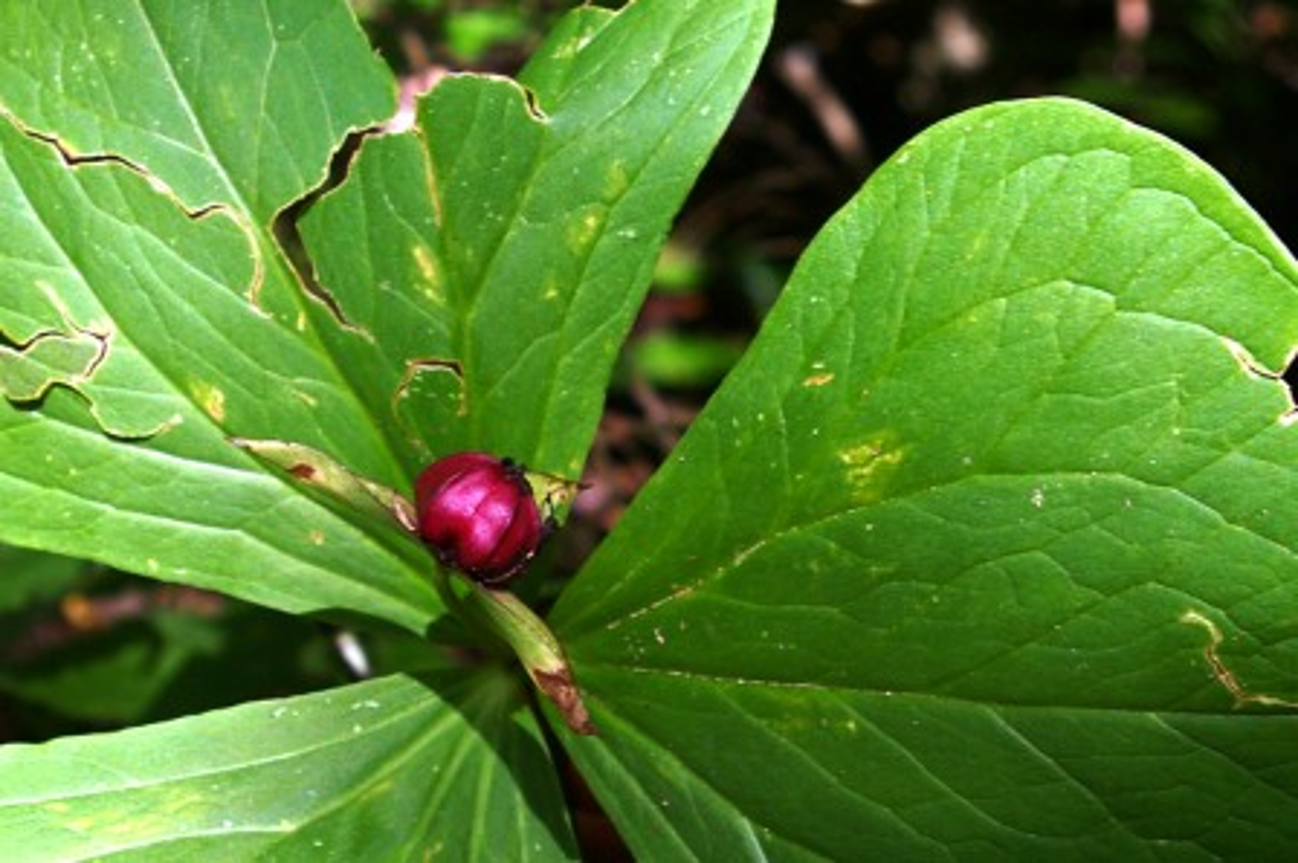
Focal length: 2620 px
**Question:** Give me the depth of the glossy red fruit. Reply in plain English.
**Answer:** Roughly 11.4 inches.

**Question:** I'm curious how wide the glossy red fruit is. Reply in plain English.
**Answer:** Roughly 0.6 inches.

